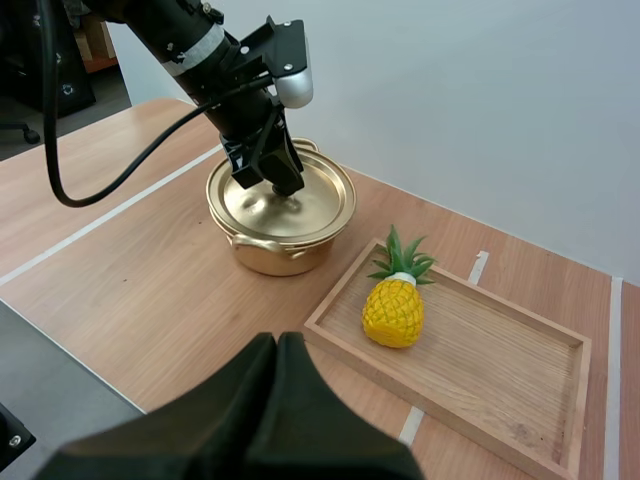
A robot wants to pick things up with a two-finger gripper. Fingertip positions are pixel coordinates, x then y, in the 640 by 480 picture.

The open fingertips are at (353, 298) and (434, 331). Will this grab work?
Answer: Yes

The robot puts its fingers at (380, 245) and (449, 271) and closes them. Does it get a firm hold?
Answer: No

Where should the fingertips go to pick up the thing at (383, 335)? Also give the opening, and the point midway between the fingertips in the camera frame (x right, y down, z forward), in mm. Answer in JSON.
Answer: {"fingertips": [[365, 287], [427, 310]], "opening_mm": 67, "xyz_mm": [76, 59, 408]}

